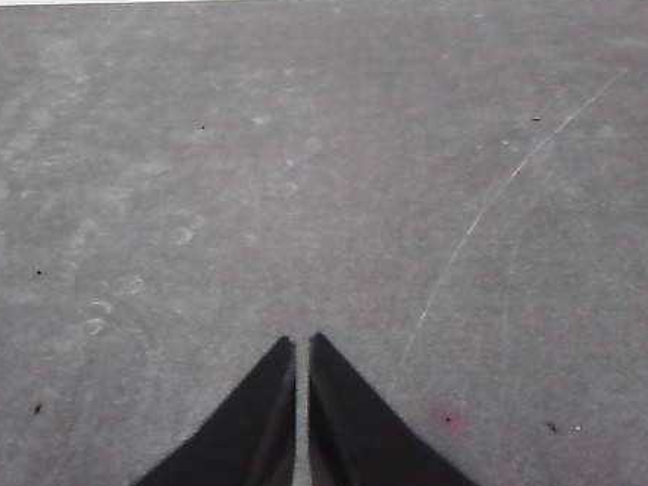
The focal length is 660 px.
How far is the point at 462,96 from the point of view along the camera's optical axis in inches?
19.24

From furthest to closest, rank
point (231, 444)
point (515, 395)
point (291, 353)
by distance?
point (515, 395)
point (291, 353)
point (231, 444)

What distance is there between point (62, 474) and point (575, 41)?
51.9 cm

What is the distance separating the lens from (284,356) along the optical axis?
4.47 inches

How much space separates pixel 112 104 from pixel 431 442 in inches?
13.96

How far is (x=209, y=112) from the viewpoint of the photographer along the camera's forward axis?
0.474 metres

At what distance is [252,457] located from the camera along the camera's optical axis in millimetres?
82

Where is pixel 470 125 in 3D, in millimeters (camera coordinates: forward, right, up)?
(449, 100, 80)

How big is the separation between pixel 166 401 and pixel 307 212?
14.3cm

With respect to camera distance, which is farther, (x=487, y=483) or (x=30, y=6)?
(x=30, y=6)

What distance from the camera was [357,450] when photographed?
84mm

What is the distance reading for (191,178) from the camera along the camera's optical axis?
40.1 cm

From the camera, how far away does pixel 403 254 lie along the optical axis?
33.8cm

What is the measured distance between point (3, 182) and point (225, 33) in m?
0.285

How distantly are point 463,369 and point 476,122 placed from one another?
22.6 cm

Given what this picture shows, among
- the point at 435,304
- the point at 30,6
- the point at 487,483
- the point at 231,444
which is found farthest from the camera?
the point at 30,6

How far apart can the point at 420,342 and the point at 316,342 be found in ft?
0.585

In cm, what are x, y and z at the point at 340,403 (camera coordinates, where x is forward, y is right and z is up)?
(9.6, 0.2, -2.3)

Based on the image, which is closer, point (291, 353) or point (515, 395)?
point (291, 353)

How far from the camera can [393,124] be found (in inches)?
17.84

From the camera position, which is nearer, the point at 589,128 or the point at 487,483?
the point at 487,483

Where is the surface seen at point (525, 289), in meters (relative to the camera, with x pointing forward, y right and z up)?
(0.315, 0.093, -0.022)

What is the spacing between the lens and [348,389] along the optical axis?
0.100m
